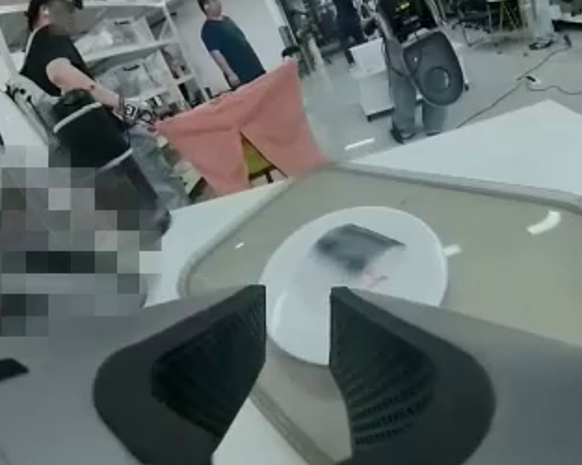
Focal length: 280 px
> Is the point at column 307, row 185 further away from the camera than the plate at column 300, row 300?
Yes.
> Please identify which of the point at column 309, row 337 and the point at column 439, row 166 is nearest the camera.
point at column 309, row 337
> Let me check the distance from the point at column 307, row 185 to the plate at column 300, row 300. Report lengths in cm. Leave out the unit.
18.3
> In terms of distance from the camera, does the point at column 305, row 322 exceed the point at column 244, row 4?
No.
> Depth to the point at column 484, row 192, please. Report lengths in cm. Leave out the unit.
23.4
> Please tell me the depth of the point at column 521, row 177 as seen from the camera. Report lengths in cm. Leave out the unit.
22.6
